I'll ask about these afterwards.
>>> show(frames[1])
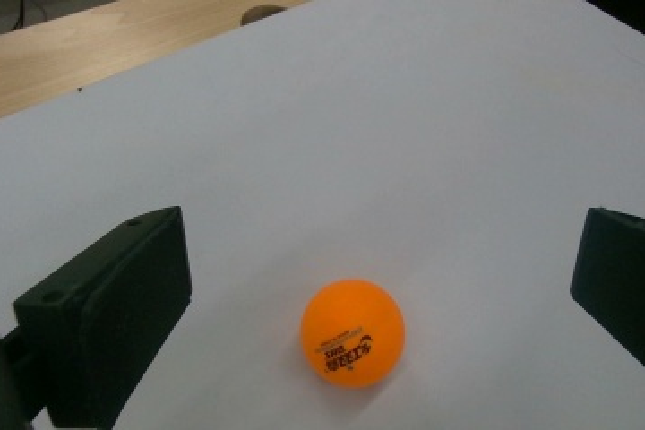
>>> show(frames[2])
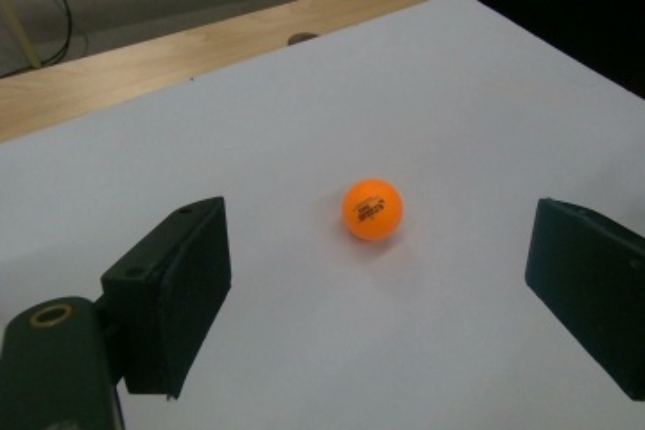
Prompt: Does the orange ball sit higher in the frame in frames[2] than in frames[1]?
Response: Yes

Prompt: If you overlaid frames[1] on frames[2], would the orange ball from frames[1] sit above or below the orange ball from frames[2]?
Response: Below

